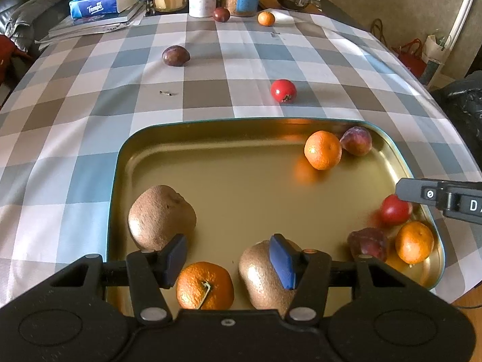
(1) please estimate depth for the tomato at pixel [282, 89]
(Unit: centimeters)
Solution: Roughly 30.7cm.
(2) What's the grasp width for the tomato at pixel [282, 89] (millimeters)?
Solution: Close to 34mm.
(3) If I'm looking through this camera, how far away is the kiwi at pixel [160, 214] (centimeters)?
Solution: I'd say 17.8cm.
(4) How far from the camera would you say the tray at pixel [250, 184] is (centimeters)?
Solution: 24.7cm.
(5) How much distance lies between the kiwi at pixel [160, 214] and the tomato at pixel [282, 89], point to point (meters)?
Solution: It comes to 0.225m.
